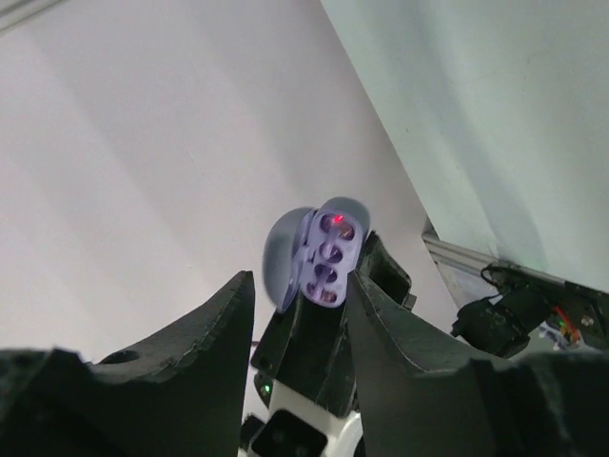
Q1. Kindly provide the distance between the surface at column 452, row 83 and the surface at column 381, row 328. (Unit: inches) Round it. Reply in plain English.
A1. They're about 21 inches apart.

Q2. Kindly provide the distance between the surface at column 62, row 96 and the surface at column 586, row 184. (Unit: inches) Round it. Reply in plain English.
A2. They're about 30 inches apart.

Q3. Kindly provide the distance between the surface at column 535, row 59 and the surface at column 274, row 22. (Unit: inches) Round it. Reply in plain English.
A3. They're about 20 inches apart.

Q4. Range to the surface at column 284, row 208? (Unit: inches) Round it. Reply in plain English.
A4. Around 32 inches.

